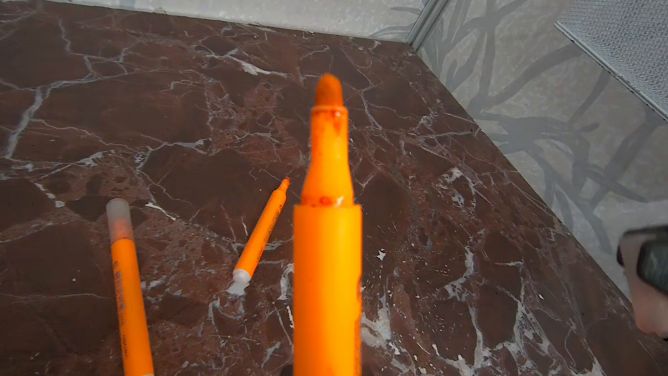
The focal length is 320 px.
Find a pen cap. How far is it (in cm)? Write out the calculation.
Pixel: (117, 207)
Endpoints: (116, 198), (121, 238)
Size in the image = sqrt((121 - 116)^2 + (238 - 198)^2) = 40 px
Real size ≈ 3.2 cm
Depth = focal length * real size / size in the image = 320 * 3.2 / 40 = 25.6 cm
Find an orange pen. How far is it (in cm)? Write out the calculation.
Pixel: (329, 215)
Endpoints: (293, 282), (360, 282)
Size in the image = 360 - 293 = 67 px
Real size ≈ 1.4 cm
Depth = focal length * real size / size in the image = 320 * 1.4 / 67 = 6.7 cm
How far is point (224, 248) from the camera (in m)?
0.285
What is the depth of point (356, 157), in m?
0.433
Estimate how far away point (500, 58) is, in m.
0.669
